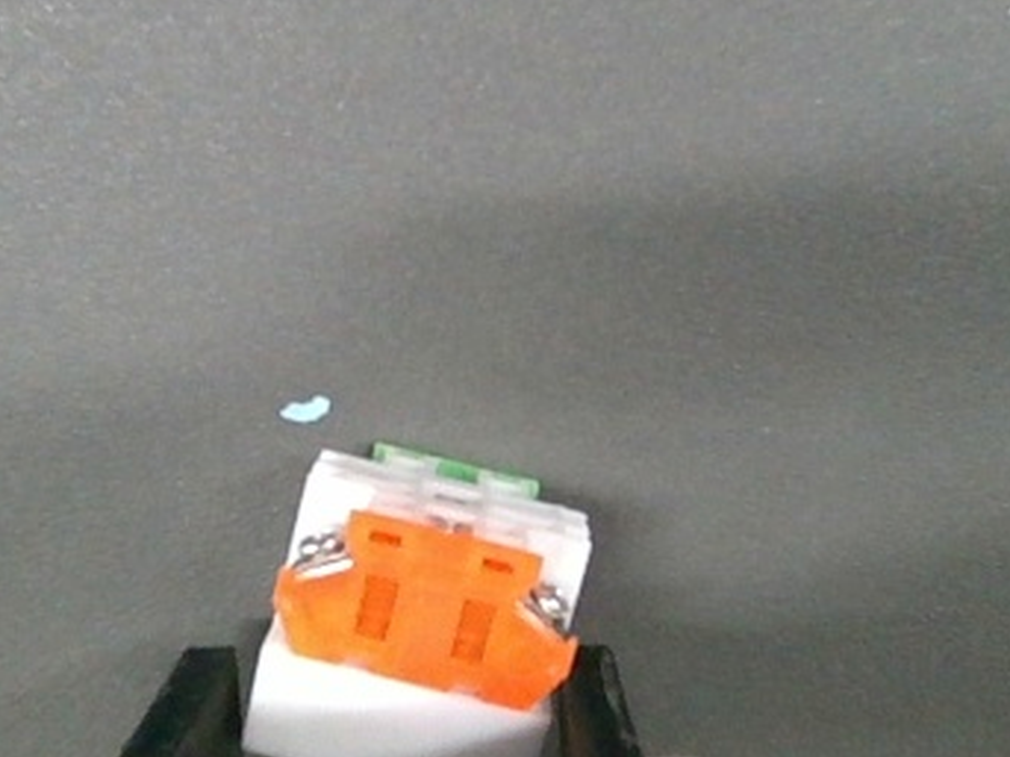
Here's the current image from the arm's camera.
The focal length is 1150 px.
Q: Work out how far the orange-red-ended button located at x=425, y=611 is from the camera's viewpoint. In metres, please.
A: 0.138 metres, roughly.
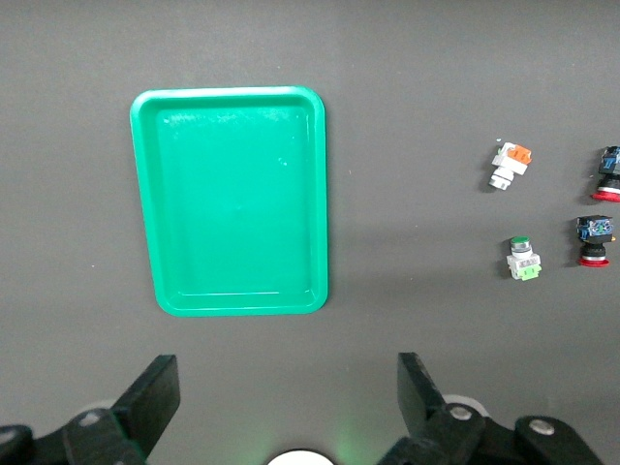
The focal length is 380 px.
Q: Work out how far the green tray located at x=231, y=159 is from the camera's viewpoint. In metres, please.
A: 0.547 metres, roughly.
